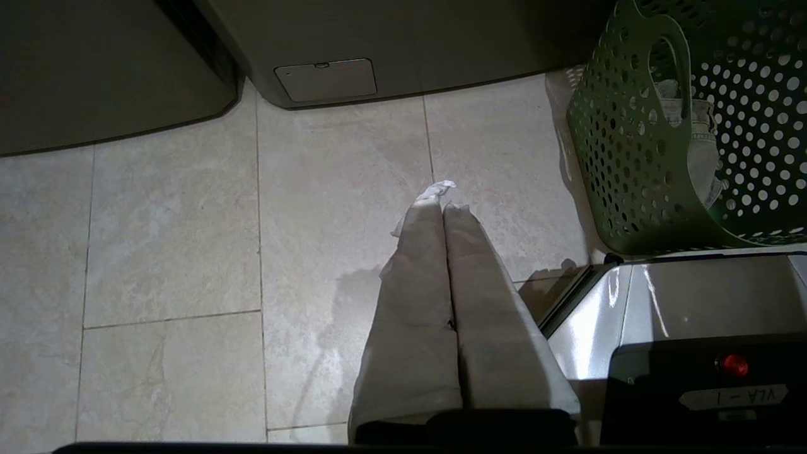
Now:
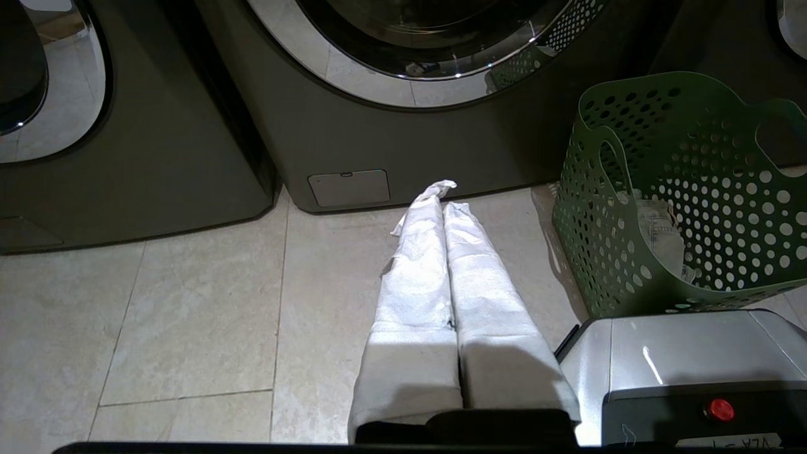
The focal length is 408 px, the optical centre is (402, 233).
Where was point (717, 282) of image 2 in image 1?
[745, 198]
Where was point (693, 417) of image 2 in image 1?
[703, 369]
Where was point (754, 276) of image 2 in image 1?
[793, 198]
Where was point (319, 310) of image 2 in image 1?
[303, 225]
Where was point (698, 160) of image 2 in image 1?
[763, 49]
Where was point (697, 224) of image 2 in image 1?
[739, 130]
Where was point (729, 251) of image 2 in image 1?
[770, 166]
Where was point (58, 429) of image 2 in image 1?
[47, 351]
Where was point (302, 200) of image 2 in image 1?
[272, 94]
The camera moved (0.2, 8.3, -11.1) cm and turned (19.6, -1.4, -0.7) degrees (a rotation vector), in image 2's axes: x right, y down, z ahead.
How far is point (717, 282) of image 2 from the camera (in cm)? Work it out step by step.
Match in image 1: (745, 198)
Lens distortion: small
With the camera's turn undone = (745, 198) rotated by (-19.6, 1.4, 0.7) degrees = (773, 345)
Disparity in y = 345 - 282 = 63 px
Pixels from centre = 345 - 233 = 112 px
Depth = (focal length * move down - pixels from centre * move ahead) / disparity = (408 * 8.3 - 112 * (-11.1)) / 63 = (3386.4 - (-1243.2)) / 63 = 4629.6 / 63 = 73.5 cm
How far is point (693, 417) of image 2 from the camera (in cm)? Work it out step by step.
Match in image 1: (703, 369)
Lens distortion: small
With the camera's turn undone = (703, 369) rotated by (-19.6, 1.4, 0.7) degrees = (781, 563)
Disparity in y = 563 - 417 = 146 px
Pixels from centre = 563 - 233 = 330 px
Depth = (focal length * move down - pixels from centre * move ahead) / disparity = (408 * 8.3 - 330 * (-11.1)) / 146 = (3386.4 - (-3663)) / 146 = 7049.4 / 146 = 48.3 cm
